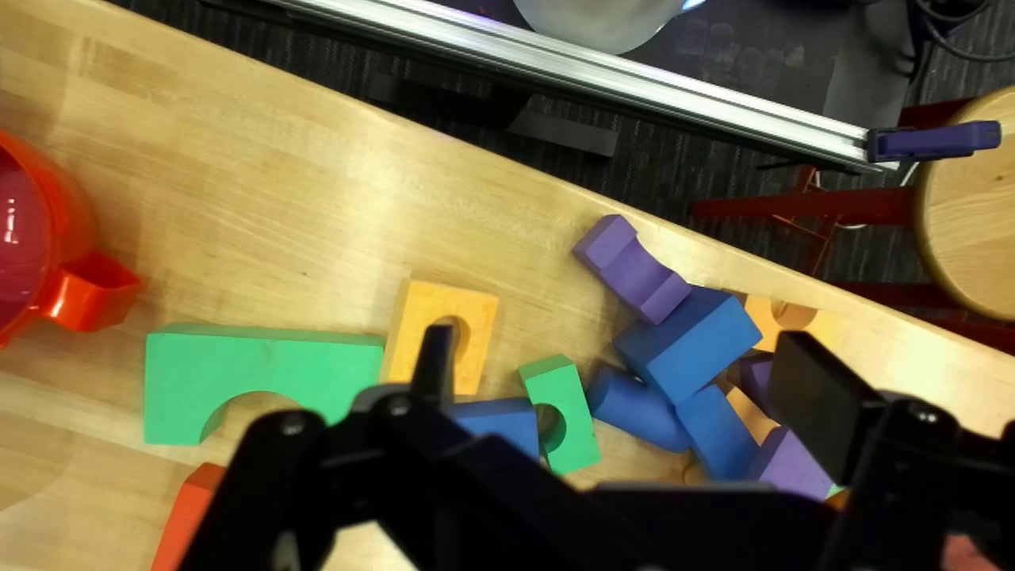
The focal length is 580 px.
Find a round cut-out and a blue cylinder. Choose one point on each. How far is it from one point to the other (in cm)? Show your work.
Round cut-out: at (577, 413), depth ≈ 41.7 cm
Blue cylinder: at (639, 413), depth ≈ 41.8 cm
Gap across the image ≈ 4.5 cm
Depth gap = 41.8 - 41.7 = 0.1 cm
Straight-line distance = sqrt(gap across the image^2 + depth gap^2) = sqrt(4.5^2 + 0.1^2) = 4.5 cm
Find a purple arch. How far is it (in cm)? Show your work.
Position in the image: (634, 269)
Edge pixels: (591, 228), (673, 308)
Size in pixels = sqrt((673 - 591)^2 + (308 - 228)^2) = 115 px
True size ≈ 8.4 cm
Depth = focal length * true size / size in pixels = 580 * 8.4 / 115 = 42.4 cm
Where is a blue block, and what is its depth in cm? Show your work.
Position in the image: (702, 350)
Edge pixels: (640, 375), (742, 307)
Size in pixels = sqrt((742 - 640)^2 + (375 - 307)^2) = 123 px
True size ≈ 8.1 cm
Depth = focal length * true size / size in pixels = 580 * 8.1 / 123 = 38.2 cm
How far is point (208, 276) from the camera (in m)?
0.421
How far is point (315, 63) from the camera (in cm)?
138.3
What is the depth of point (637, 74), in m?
0.467
